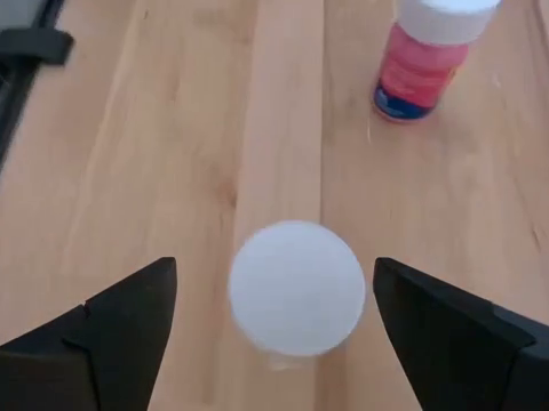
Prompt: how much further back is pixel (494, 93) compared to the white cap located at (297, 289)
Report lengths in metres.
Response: 0.109 metres

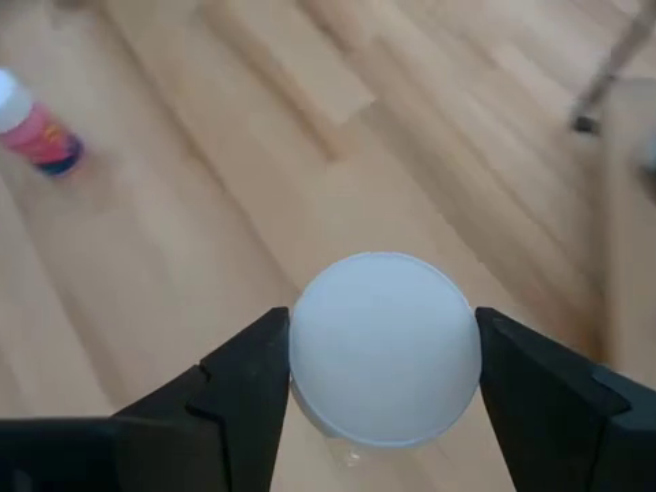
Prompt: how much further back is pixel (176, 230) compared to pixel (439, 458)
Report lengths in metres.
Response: 0.066 metres

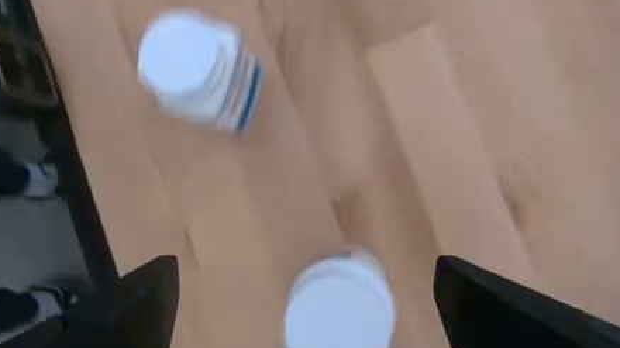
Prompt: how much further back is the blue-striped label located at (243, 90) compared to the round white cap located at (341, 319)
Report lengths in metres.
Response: 0.076 metres

